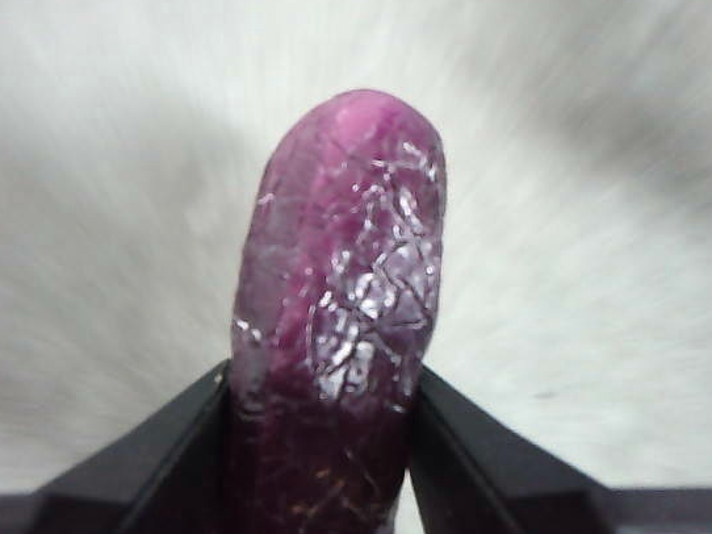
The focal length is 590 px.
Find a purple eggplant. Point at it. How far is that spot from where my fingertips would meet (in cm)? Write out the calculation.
Where the fingertips would meet: at (316, 376), depth: about 13.3 cm
Purple eggplant: at (338, 300), depth: about 9.6 cm
Forward = object depth - fingertip depth = 9.6 - 13.3 = -3.7 cm
Right of the fingertips: about 0.3 cm
Down from the fingertips: about -2.0 cm
Distance = sqrt(forward^2 + right^2 + down^2) = sqrt((-3.7)^2 + 0.3^2 + (-2.0)^2) = 4.2 cm
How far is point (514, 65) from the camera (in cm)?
30.7
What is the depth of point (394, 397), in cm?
10.1
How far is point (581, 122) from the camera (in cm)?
30.1
